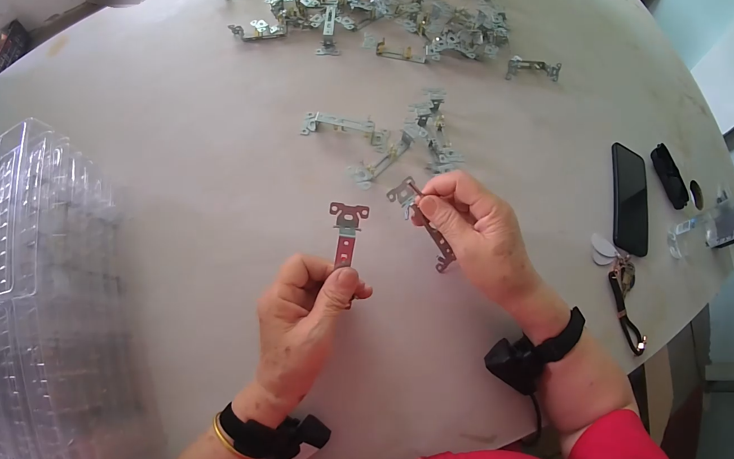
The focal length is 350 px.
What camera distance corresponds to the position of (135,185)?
386 mm

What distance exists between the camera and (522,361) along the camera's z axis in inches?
11.80

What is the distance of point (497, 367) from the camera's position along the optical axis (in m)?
0.309

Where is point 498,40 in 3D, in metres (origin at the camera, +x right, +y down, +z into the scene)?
(0.220, -0.291, 0.466)

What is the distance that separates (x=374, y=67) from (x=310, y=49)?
0.326 ft

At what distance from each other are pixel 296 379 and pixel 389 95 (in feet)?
1.147

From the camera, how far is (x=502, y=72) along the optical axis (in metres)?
0.453

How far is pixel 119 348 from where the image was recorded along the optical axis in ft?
0.897

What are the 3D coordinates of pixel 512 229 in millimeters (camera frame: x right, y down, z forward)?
(128, 1, 285)

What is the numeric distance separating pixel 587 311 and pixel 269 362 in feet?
1.237

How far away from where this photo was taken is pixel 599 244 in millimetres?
402

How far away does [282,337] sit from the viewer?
0.847 ft

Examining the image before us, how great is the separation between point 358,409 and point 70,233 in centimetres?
35.9

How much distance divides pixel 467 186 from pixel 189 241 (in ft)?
1.027

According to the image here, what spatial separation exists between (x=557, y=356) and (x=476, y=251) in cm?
14.5

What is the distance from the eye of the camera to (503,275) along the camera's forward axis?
28.1 centimetres

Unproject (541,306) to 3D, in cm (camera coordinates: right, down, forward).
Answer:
(16.3, 7.0, 28.6)

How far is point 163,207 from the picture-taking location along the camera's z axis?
1.256 ft
